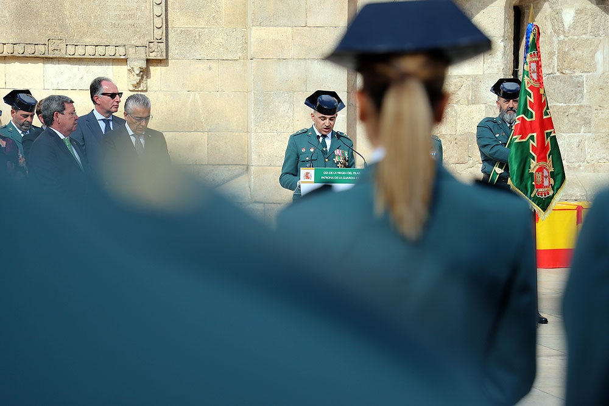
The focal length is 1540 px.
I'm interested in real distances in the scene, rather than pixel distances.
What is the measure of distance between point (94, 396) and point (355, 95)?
57.2 ft

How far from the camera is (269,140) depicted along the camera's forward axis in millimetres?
17906

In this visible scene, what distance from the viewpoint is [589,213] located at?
2588 millimetres

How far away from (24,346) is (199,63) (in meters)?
17.2

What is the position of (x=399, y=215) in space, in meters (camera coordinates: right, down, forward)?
(0.17, 0.02, 2.78)

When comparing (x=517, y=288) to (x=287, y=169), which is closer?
(x=517, y=288)

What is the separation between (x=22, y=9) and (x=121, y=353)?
54.9 ft

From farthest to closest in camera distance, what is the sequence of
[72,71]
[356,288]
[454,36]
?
[72,71] > [454,36] > [356,288]

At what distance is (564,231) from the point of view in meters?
16.3

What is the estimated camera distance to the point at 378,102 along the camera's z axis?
288 cm

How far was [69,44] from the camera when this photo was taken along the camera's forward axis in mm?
17547

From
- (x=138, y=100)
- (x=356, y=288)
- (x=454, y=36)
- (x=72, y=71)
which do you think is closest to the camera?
(x=356, y=288)

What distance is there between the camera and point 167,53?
1797 centimetres

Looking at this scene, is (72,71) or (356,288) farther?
(72,71)

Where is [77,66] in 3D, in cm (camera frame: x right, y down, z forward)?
(-261, -157, 1766)

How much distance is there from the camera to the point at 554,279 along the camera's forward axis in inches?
587

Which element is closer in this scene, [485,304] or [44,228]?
[44,228]

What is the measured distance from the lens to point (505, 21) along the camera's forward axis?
1878 centimetres

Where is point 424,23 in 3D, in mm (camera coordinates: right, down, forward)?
(227, -339, 2904)

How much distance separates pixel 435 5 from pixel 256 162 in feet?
48.7

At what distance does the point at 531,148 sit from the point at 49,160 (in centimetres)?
700

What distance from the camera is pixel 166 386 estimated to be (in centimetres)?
109

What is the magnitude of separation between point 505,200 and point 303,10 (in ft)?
48.4
